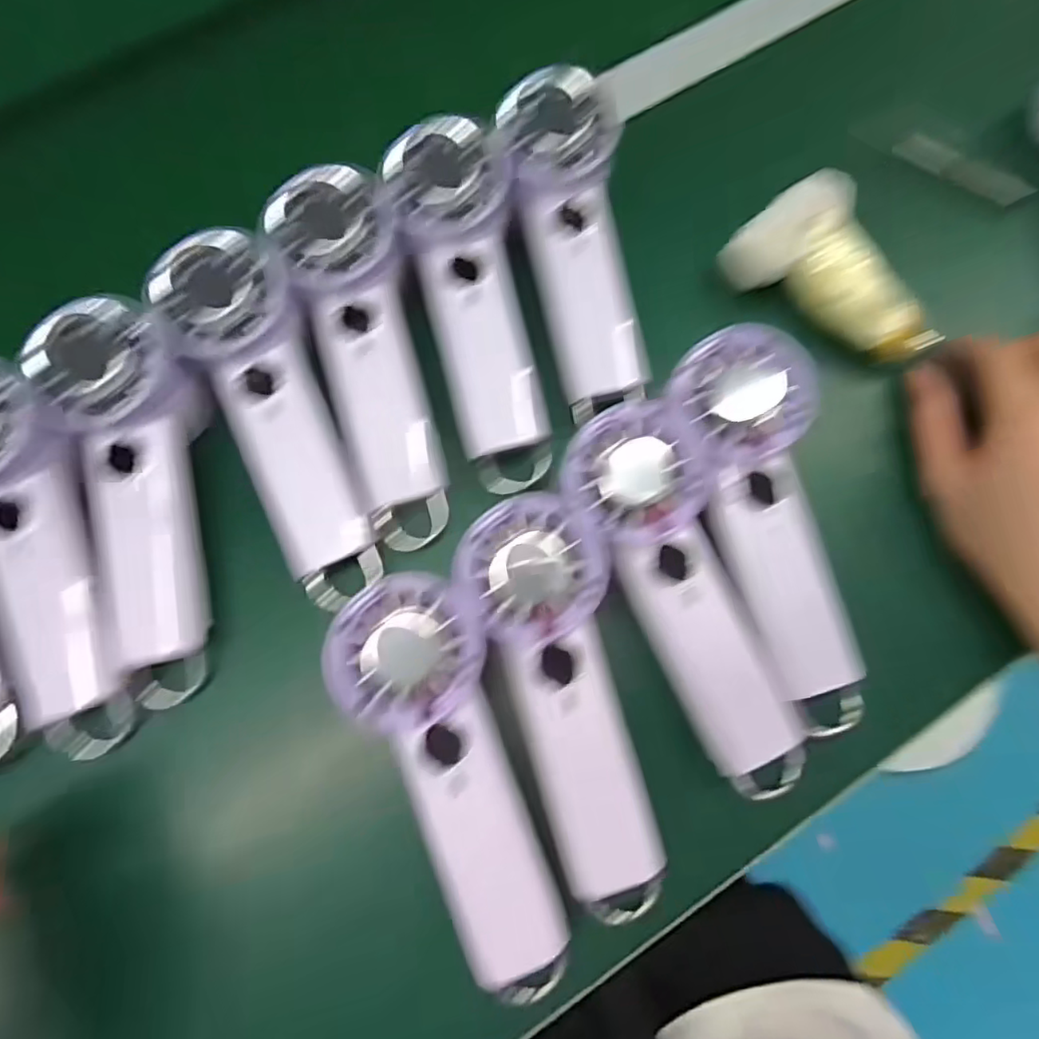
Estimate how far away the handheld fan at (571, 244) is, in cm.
33.2
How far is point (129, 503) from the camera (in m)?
0.28
